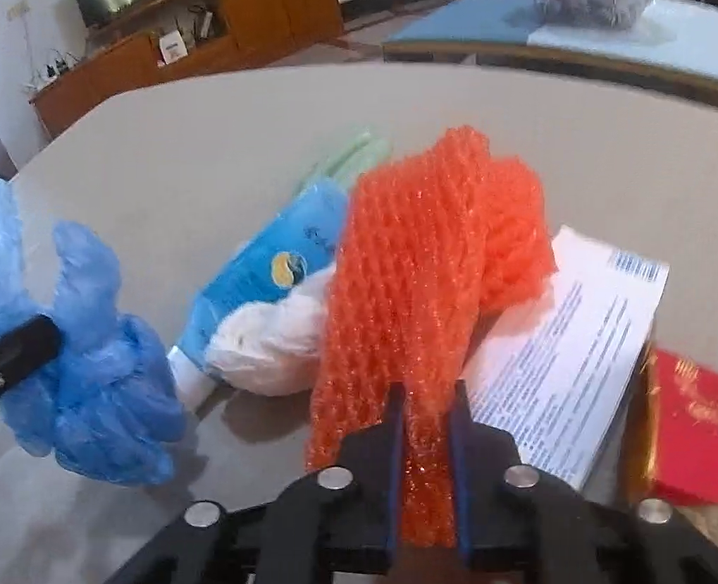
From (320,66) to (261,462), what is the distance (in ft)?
1.644

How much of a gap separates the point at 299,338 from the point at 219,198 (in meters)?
0.211

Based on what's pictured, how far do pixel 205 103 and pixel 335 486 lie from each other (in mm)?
595

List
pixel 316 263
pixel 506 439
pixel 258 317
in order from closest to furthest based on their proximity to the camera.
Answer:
pixel 506 439 < pixel 258 317 < pixel 316 263

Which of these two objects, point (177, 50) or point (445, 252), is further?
point (177, 50)

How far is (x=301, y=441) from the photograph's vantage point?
6.87 inches

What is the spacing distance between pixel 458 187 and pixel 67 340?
155 millimetres

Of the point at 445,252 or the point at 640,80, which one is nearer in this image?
the point at 445,252

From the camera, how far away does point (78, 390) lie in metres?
0.141

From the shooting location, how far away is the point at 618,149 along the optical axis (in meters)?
0.254

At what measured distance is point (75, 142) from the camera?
0.695 metres

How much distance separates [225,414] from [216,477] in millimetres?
32

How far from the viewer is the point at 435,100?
361 millimetres

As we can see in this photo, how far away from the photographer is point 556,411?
122 mm

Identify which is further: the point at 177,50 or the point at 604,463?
the point at 177,50

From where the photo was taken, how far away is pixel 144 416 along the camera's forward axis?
15.5cm

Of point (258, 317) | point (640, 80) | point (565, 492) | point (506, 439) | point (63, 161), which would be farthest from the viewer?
point (63, 161)

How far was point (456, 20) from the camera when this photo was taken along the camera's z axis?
0.572m

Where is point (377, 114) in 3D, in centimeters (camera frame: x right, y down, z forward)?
(1.3, -15.8, 36.5)

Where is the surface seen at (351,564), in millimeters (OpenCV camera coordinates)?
(-3, 48, 67)

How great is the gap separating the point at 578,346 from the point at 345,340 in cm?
8.0

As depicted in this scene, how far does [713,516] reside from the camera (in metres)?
0.081

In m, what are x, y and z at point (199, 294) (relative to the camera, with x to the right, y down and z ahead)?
(-0.078, 0.001, 0.201)
